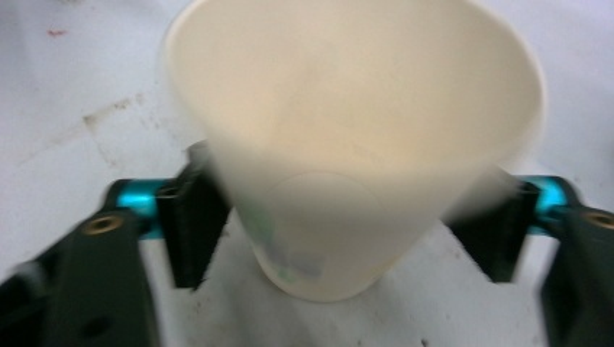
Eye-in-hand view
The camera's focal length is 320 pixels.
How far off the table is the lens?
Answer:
116 millimeters.
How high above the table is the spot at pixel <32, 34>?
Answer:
0 millimeters.
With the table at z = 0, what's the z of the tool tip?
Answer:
20 millimeters.
